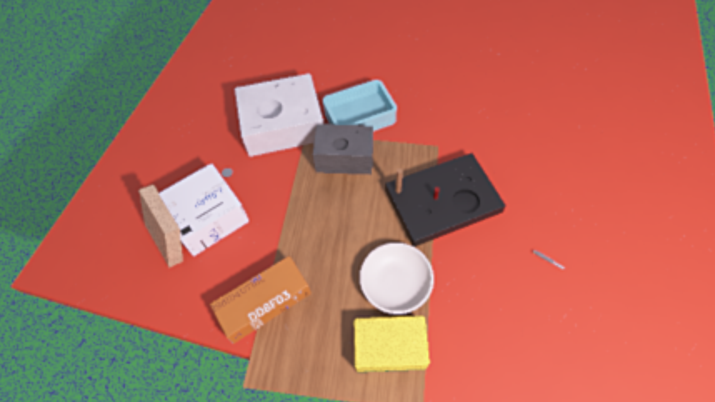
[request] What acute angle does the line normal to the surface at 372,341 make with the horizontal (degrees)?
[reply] 90°
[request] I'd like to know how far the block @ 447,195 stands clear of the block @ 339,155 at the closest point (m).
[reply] 0.041 m
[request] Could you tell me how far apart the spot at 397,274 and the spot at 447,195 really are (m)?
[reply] 0.158 m
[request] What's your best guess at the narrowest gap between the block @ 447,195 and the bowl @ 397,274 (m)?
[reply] 0.011 m
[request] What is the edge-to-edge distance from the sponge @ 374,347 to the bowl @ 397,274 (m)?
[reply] 0.008 m
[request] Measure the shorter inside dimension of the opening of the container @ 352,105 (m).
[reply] 0.075 m
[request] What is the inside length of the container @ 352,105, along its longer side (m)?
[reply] 0.110 m
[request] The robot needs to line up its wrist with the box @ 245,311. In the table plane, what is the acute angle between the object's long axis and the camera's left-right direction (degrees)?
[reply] 34°
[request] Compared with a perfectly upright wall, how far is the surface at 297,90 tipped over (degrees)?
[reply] 90°
